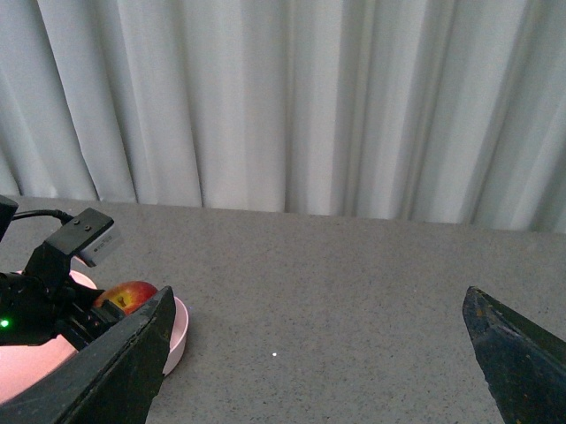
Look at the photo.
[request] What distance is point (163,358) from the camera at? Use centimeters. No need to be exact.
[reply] Maybe 9 cm.
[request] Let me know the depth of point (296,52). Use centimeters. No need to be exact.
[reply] 59 cm or so.
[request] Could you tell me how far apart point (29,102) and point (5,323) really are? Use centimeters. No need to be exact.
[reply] I get 54 cm.
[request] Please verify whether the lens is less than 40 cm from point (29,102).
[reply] Nope
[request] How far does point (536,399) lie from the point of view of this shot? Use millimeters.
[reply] Its depth is about 75 mm.
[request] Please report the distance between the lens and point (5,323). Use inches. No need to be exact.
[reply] About 10 in from the camera.
